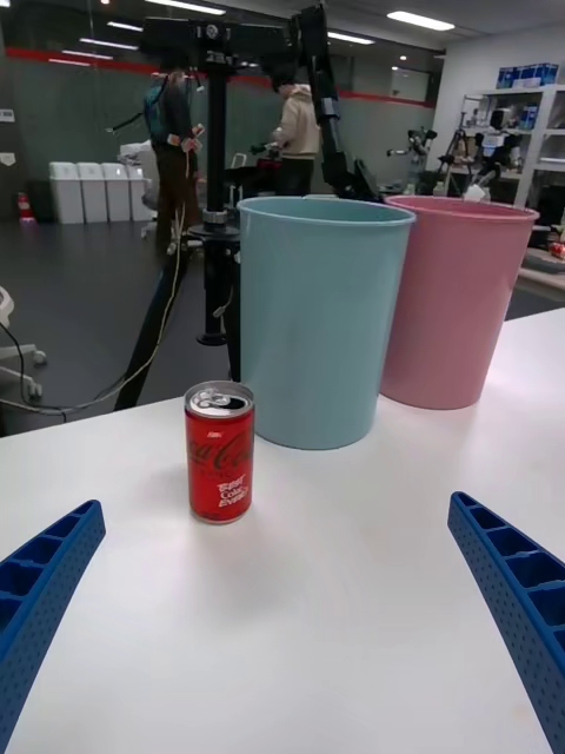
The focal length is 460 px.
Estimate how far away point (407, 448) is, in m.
0.474
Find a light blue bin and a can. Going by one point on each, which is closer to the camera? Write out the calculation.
Light blue bin: pixel (314, 319), depth ≈ 39.5 cm
Can: pixel (220, 451), depth ≈ 33.3 cm
Comparison: 33.3 < 39.5
Closer: can
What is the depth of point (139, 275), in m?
4.033
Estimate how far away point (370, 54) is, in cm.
685.6
